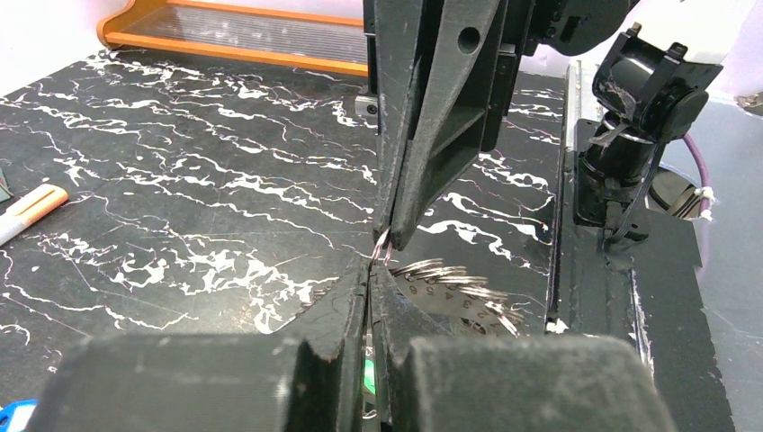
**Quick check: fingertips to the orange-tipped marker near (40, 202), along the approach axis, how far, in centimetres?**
16.2 cm

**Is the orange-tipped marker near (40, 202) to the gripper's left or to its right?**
left

